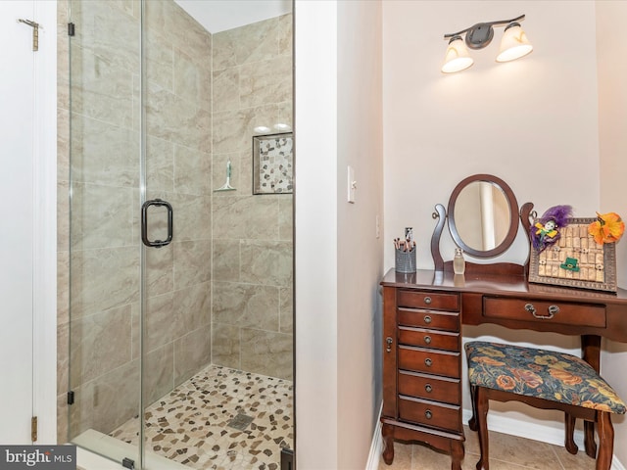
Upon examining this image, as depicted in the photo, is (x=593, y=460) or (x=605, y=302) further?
(x=593, y=460)

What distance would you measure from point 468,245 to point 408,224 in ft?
1.23

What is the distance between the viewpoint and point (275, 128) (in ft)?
7.31

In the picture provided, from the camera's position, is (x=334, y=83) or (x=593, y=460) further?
(x=593, y=460)

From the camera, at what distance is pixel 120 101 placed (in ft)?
5.60

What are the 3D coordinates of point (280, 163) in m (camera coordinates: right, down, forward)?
(-0.25, -0.54, 2.23)

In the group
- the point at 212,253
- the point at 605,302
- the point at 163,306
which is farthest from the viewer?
the point at 212,253

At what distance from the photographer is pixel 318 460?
909mm

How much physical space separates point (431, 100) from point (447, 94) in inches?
3.6

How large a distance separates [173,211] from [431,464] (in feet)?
7.08

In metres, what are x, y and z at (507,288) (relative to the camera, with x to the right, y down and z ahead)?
(0.91, 0.25, 1.38)

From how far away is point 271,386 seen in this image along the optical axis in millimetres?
2139

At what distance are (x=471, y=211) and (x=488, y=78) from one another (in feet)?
2.60

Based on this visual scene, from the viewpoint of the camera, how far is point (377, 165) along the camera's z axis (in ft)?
5.67

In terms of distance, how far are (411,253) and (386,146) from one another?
75 centimetres

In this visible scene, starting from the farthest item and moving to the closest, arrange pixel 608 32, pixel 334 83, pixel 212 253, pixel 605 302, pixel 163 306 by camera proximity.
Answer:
1. pixel 212 253
2. pixel 163 306
3. pixel 608 32
4. pixel 605 302
5. pixel 334 83

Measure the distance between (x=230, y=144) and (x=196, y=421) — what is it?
75.9 inches

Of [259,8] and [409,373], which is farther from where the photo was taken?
[259,8]

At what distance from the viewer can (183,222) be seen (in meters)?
2.18

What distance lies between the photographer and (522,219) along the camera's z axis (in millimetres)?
1688

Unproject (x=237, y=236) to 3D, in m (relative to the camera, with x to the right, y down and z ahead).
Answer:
(-0.60, 0.01, 2.35)

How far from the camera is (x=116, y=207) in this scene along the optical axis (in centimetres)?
171

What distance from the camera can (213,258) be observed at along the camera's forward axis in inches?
94.1
